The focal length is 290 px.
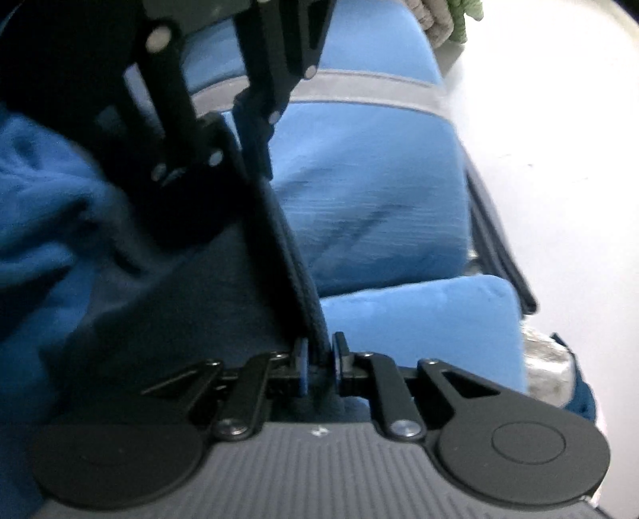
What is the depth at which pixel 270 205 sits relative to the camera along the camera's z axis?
0.132 metres

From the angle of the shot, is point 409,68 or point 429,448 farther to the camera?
point 409,68

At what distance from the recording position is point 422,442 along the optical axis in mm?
51

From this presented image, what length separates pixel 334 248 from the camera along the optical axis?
235 millimetres

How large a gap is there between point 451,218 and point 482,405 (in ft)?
0.745

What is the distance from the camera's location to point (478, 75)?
546 mm

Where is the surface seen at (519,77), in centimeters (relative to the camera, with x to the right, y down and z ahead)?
(51.1, -48.6, 50.2)

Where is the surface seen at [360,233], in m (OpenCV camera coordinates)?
(0.034, -0.028, 0.236)

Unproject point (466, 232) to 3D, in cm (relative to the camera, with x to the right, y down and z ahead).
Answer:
(14.5, -3.6, 26.4)

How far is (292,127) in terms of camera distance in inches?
9.09

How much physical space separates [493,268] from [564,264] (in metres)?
0.294

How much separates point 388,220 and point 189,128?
0.609ft

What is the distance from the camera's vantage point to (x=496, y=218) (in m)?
0.333

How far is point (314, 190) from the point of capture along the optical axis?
226mm

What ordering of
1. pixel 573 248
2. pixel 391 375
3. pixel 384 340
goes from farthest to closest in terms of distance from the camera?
1. pixel 573 248
2. pixel 384 340
3. pixel 391 375

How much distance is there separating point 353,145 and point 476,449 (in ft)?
0.766

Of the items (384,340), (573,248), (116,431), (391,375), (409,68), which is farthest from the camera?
(573,248)

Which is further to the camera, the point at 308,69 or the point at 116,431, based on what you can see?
the point at 308,69

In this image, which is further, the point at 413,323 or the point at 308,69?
the point at 413,323

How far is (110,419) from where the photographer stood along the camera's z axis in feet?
0.158

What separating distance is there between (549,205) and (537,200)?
1.18 inches

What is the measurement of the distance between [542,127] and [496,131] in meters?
0.128

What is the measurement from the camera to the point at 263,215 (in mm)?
135
